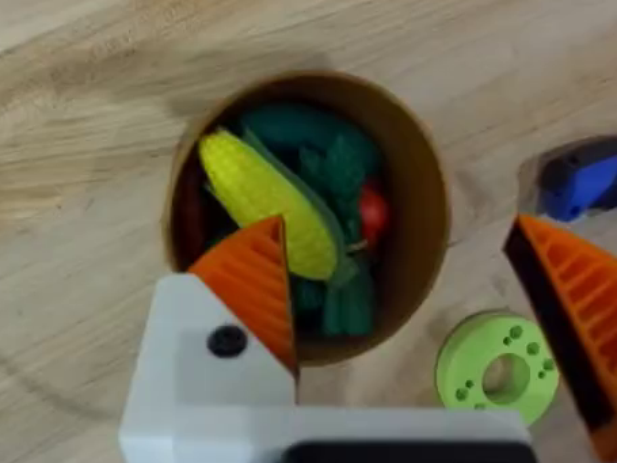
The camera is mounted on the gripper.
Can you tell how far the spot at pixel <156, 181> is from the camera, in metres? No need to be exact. 0.30
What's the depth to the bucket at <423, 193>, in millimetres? 284
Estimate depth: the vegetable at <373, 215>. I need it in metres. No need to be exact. 0.30
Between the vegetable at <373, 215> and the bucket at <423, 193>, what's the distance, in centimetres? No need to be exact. 3
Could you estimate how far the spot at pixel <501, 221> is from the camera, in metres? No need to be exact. 0.36
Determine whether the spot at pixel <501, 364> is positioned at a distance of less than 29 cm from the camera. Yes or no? No.
